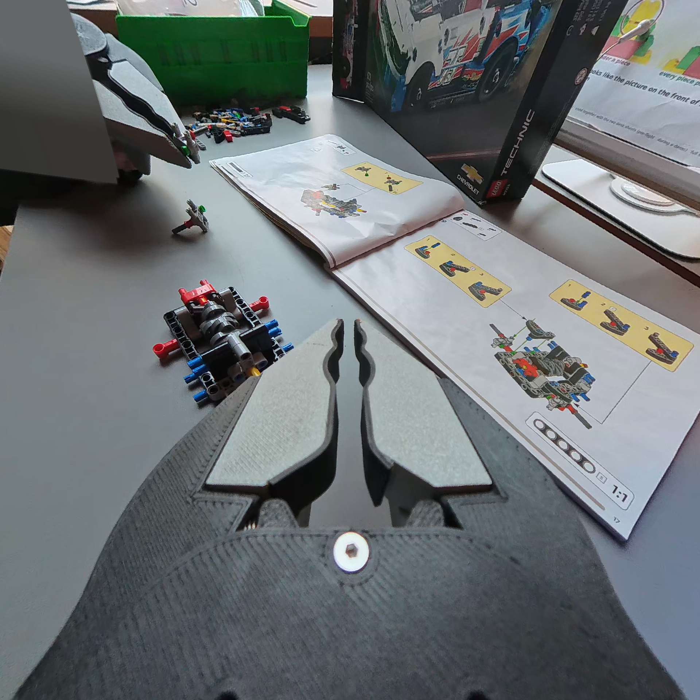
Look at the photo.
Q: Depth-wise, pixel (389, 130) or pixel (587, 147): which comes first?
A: Pixel (587, 147).
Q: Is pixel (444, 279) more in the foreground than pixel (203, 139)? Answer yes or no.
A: Yes.
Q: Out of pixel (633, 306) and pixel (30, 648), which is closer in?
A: Pixel (30, 648).
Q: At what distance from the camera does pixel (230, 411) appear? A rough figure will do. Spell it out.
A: Eight centimetres.
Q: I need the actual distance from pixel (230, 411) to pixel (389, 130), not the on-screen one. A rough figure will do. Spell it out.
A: Fifty-six centimetres.
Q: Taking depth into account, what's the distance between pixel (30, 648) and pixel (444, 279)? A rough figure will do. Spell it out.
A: Thirty-two centimetres.
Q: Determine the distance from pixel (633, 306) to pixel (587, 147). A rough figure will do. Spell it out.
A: Eighteen centimetres.
